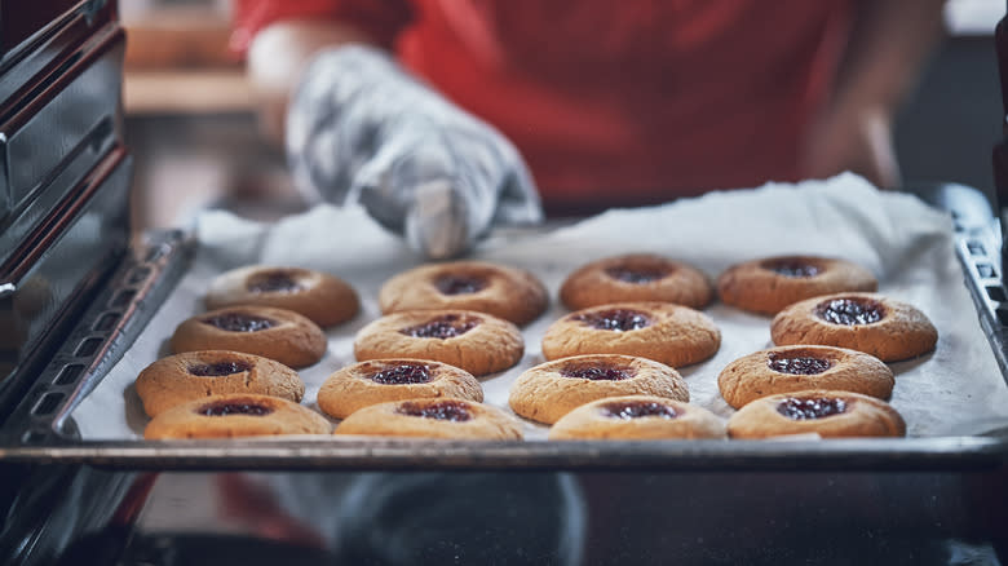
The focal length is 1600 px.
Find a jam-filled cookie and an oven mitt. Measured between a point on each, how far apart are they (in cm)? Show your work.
Jam-filled cookie: at (433, 420), depth ≈ 65.2 cm
Oven mitt: at (403, 154), depth ≈ 84.1 cm
Offset in the image plane ≈ 12.6 cm
Depth offset = 84.1 - 65.2 = 18.9 cm
Distance = sqrt(offset in the image plane^2 + depth offset^2) = sqrt(12.6^2 + 18.9^2) = 22.7 cm
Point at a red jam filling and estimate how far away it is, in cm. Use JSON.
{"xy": [436, 410], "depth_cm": 66.7}
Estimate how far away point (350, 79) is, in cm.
94.6
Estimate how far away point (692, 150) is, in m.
1.07
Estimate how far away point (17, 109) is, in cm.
62.2
